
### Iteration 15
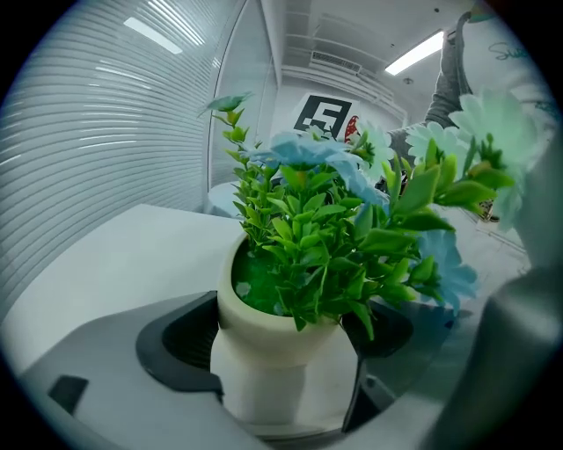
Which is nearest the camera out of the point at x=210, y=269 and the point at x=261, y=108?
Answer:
the point at x=210, y=269
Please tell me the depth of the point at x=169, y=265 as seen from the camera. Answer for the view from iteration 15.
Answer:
6.1 inches

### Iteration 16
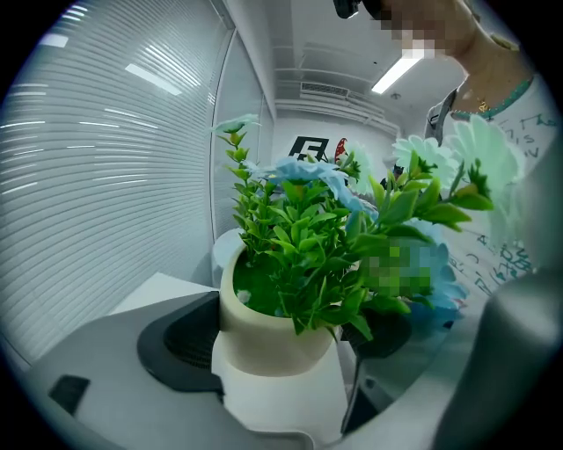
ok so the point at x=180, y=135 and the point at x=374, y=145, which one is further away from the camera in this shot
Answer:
the point at x=374, y=145
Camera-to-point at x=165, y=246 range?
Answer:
19.7 inches

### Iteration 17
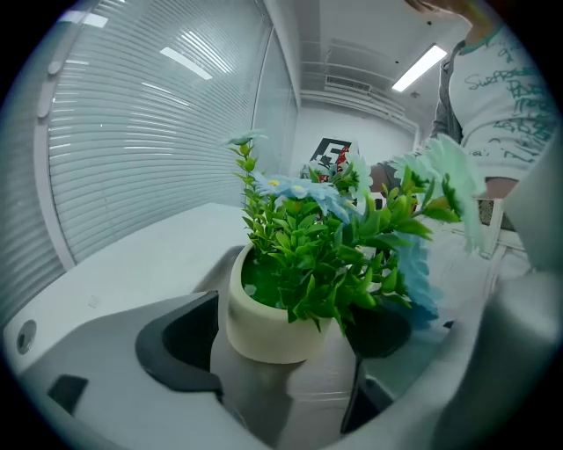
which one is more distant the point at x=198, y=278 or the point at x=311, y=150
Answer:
the point at x=311, y=150
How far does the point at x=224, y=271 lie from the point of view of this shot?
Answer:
8.1 inches
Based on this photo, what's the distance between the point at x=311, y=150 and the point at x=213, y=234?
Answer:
124.6 inches
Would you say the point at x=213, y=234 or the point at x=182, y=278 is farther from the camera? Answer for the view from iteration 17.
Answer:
the point at x=213, y=234
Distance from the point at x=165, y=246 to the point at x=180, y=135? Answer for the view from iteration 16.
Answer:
21.1 inches
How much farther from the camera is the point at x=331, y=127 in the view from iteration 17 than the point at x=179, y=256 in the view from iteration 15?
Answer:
94.0 inches
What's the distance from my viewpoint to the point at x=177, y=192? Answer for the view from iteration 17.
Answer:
18.7 inches
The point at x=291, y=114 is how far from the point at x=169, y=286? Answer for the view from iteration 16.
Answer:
140.1 inches
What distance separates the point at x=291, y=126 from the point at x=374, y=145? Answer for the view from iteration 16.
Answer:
79.2 inches
